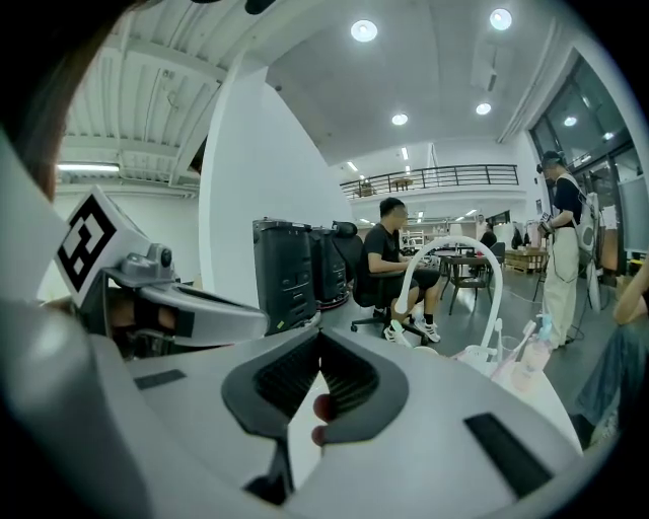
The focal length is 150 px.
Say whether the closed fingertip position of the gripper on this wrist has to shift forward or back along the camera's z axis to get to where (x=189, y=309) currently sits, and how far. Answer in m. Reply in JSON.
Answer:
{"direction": "back", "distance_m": 0.029}

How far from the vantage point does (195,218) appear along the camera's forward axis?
3.148 meters

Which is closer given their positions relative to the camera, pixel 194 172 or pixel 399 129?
pixel 194 172

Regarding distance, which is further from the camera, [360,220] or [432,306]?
[360,220]

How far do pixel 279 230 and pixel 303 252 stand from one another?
319 mm

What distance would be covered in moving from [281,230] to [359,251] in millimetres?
739

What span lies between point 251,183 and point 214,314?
89.0 centimetres

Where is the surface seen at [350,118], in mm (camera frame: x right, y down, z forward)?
(908, -4693, 4159)

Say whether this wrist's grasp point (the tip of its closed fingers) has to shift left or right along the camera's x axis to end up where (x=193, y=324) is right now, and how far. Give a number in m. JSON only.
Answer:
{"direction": "left", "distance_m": 0.081}

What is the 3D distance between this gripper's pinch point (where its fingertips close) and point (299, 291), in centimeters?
125.1

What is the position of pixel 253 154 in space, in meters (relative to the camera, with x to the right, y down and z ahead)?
(-0.422, -0.597, 0.765)

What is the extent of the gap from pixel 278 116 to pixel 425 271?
283.6 centimetres

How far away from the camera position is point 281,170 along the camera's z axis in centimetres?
182.3

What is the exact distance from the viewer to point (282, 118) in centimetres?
192.0

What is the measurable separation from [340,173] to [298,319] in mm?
6602

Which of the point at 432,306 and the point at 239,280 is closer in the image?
the point at 239,280

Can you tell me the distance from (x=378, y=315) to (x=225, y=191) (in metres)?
1.647

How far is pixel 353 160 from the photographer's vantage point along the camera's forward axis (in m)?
5.905

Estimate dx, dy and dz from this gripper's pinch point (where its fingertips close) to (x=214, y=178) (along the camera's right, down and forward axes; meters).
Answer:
(-0.517, -0.417, 0.489)

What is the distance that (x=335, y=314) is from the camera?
1.723 m

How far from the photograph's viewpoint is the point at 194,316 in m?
0.079

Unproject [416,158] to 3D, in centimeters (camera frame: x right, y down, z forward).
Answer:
(365.9, -381.1, 491.4)

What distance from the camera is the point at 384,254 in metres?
1.141

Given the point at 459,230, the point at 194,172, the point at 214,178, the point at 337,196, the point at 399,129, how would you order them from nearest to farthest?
the point at 214,178, the point at 459,230, the point at 194,172, the point at 337,196, the point at 399,129

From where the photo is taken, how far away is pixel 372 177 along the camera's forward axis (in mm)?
5816

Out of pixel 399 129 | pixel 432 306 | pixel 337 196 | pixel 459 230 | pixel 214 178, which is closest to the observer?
pixel 214 178

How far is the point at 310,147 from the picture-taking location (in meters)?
2.641
